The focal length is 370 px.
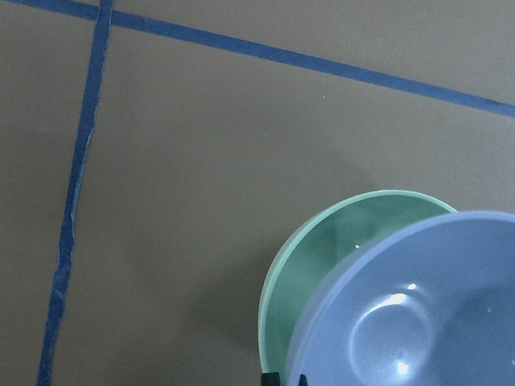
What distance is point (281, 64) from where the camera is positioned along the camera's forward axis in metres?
0.27

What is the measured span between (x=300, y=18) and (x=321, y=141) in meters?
0.09

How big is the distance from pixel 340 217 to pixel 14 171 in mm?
207

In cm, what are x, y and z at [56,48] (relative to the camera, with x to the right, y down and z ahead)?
(-12.7, -9.2, 23.5)

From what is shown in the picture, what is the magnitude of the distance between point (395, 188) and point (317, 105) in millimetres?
86

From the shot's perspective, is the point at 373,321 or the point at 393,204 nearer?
the point at 373,321

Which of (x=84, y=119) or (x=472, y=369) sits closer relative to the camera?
(x=472, y=369)

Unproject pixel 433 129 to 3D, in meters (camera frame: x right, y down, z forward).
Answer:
(0.137, -0.051, 0.289)

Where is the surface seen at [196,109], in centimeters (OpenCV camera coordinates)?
(-4.1, -5.8, 25.2)

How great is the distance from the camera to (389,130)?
0.28 metres

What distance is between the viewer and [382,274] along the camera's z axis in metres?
0.20

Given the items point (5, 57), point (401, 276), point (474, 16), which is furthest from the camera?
point (474, 16)

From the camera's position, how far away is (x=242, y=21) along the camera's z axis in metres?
0.26

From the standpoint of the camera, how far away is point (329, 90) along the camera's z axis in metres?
0.27

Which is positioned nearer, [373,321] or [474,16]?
[373,321]

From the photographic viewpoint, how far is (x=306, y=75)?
10.57 inches

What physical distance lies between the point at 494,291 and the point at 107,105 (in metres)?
0.25

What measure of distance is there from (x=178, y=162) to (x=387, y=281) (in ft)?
0.49

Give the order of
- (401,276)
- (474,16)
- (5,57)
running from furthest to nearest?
(474,16) > (5,57) > (401,276)

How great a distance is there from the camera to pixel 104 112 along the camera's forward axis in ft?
0.79

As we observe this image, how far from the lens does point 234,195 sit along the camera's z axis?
0.26 meters

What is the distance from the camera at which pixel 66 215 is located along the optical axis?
23.5cm

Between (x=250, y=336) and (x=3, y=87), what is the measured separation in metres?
0.23
